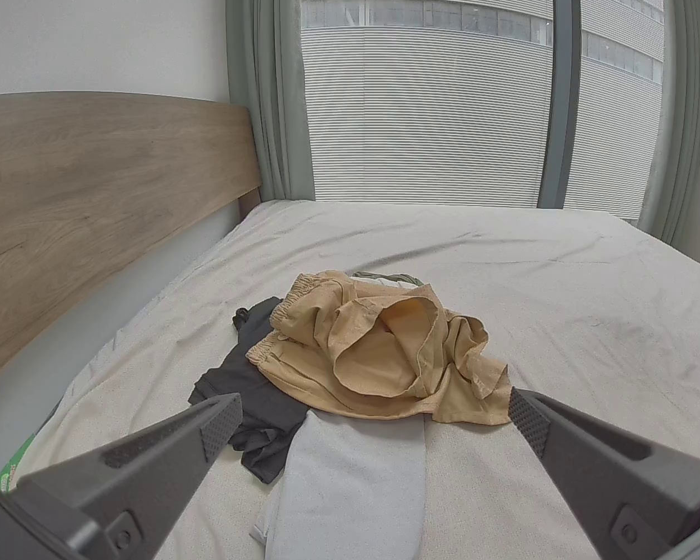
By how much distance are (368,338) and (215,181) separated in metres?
0.856

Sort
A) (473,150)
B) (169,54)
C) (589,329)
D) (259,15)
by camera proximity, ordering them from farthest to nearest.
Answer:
(473,150), (259,15), (169,54), (589,329)

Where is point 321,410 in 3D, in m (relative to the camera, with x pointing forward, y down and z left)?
(0.362, 0.170, 0.038)

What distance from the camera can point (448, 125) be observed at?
1289 millimetres

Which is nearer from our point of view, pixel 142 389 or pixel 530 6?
pixel 142 389

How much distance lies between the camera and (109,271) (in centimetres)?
51.2

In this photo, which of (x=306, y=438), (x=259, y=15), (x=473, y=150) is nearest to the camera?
(x=306, y=438)

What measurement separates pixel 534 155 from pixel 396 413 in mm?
1625

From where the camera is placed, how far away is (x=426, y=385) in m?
0.372

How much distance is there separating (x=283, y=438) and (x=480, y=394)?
0.877 ft

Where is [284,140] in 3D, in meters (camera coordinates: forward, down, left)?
(1.237, -0.643, 0.313)

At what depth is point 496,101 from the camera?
121.1 cm

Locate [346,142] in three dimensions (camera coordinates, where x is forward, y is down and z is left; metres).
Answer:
(1.364, -0.697, 0.025)

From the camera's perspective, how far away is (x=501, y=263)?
75.8 cm

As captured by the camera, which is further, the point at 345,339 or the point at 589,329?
the point at 589,329

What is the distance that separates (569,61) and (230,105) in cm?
167.7

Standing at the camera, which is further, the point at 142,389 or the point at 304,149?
the point at 304,149

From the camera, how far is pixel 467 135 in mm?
1306

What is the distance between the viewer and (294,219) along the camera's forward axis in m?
1.121

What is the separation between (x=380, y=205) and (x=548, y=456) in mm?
1312

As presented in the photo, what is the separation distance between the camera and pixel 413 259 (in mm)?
795

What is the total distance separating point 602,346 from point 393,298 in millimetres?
438

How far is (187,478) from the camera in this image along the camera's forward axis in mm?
63
